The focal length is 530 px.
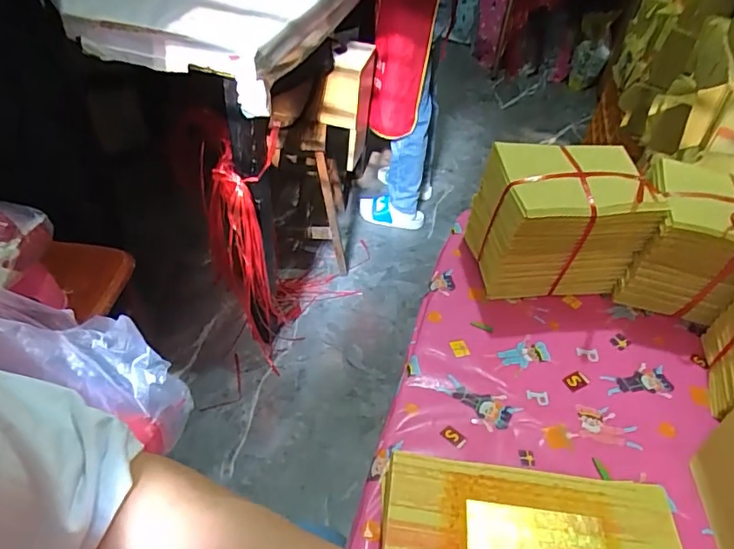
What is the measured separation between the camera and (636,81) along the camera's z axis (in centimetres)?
160.8

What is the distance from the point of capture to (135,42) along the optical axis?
99.2 cm

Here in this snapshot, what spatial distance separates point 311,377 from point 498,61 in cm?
191.3

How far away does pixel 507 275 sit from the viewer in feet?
1.981

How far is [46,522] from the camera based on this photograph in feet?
0.868

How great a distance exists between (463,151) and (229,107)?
1.427 m

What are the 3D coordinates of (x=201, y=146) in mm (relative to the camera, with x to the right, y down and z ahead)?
(-443, -342, 1429)

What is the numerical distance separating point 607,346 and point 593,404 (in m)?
0.086

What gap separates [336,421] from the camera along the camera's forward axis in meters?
1.360

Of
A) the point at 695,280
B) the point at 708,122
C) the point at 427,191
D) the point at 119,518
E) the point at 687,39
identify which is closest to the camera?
the point at 119,518

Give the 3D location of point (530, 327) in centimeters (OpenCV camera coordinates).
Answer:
(18.7, 6.0, 60.7)

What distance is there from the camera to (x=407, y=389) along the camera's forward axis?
1.767ft

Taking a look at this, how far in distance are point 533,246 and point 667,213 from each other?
5.45 inches

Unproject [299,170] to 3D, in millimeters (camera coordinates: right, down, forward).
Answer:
(-234, -359, 1848)

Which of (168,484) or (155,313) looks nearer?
(168,484)

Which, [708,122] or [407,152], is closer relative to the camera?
[708,122]

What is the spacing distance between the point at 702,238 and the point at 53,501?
0.592 metres

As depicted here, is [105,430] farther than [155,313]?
No

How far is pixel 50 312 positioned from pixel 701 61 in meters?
1.610

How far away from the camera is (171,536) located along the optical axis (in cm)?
28.0

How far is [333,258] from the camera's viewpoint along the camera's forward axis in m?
1.758

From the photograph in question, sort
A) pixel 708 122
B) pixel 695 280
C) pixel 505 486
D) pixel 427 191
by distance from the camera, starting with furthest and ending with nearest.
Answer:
1. pixel 427 191
2. pixel 708 122
3. pixel 695 280
4. pixel 505 486

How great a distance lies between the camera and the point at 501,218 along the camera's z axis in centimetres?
59.9
